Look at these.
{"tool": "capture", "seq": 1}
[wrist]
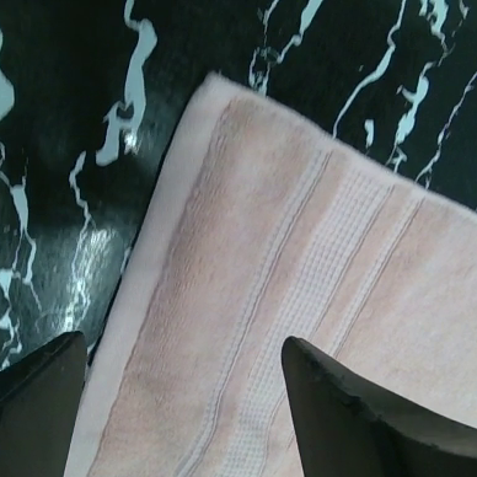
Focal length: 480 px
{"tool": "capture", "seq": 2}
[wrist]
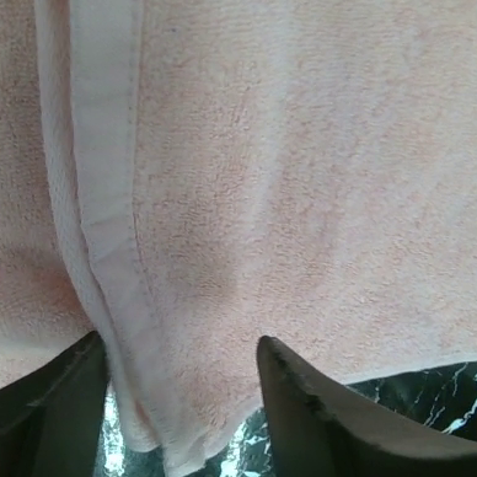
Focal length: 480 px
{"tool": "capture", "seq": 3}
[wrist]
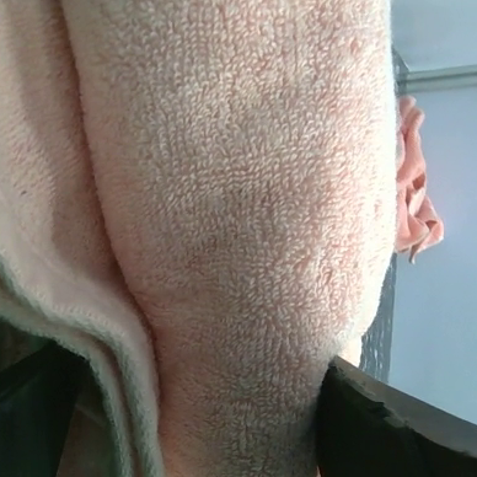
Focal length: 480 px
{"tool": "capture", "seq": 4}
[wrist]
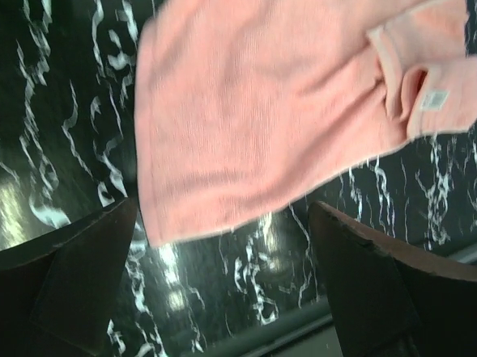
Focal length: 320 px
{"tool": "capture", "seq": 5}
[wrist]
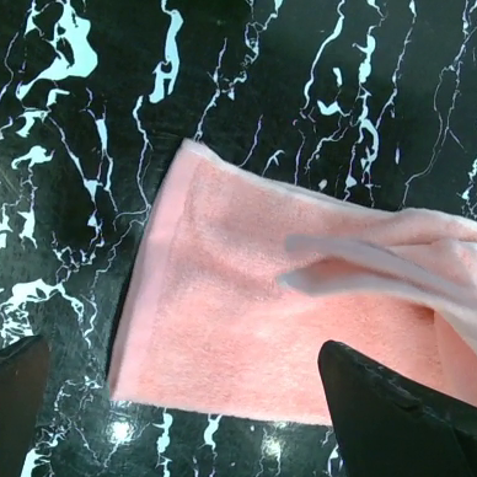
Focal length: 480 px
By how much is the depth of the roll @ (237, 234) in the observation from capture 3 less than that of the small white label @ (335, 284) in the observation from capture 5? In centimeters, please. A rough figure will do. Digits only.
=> 21
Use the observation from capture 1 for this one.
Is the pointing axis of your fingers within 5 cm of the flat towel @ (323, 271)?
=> no
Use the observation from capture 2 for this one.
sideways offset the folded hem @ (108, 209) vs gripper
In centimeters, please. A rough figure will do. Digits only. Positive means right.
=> -2
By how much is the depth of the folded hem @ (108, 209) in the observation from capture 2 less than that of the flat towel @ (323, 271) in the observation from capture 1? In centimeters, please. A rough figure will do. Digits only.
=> 10
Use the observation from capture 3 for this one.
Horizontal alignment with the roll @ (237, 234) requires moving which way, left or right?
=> right
